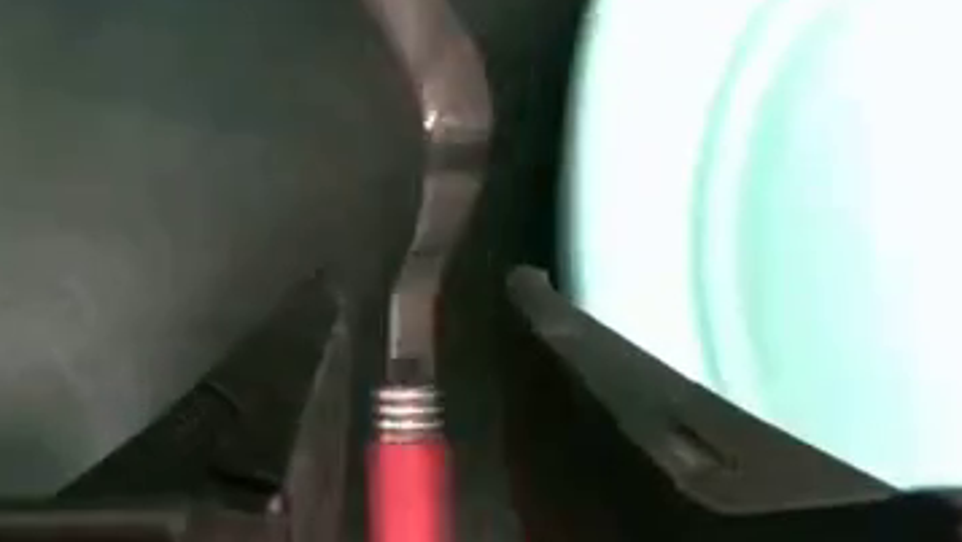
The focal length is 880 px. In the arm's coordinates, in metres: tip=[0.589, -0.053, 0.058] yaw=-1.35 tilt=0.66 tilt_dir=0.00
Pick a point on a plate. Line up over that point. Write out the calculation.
Plate: pixel (898, 95)
Going straight down, the gripper lands at: (380, 347)
Offset right in the image: about 0.100 m
Offset up in the image: about 0.048 m
Image right, in the arm's axes = (cos(yaw), sin(yaw)) = (cos(-1.35), sin(-1.35)) = (0.219, -0.976)
Image up, in the arm's axes = (-sin(yaw), cos(yaw)) = (0.976, 0.219)
Move = offset right * image right + offset up * image up = 0.100 * (0.219, -0.976) + 0.048 * (0.976, 0.219) = (0.069, -0.087) m
New position = tip + move = (0.589, -0.053) + (0.069, -0.087) = (0.658, -0.140) m
Distance to move = sqrt(0.069^2 + (-0.087)^2) = 0.111 m
Lined up before the move (within 0.02 m)? 0.111 >= 0.02, so no
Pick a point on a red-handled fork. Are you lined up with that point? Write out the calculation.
Red-handled fork: pixel (435, 225)
Going straight down, the gripper lands at: (380, 347)
Offset right in the image: about 0.010 m
Offset up in the image: about 0.021 m
Image right, in the arm's axes = (cos(yaw), sin(yaw)) = (cos(-1.35), sin(-1.35)) = (0.219, -0.976)
Image up, in the arm's axes = (-sin(yaw), cos(yaw)) = (0.976, 0.219)
Move = offset right * image right + offset up * image up = 0.010 * (0.219, -0.976) + 0.021 * (0.976, 0.219) = (0.023, -0.005) m
New position = tip + move = (0.589, -0.053) + (0.023, -0.005) = (0.612, -0.058) m
Distance to move = sqrt(0.023^2 + (-0.005)^2) = 0.024 m
Lined up (within 0.02 m)? 0.024 >= 0.02, so no
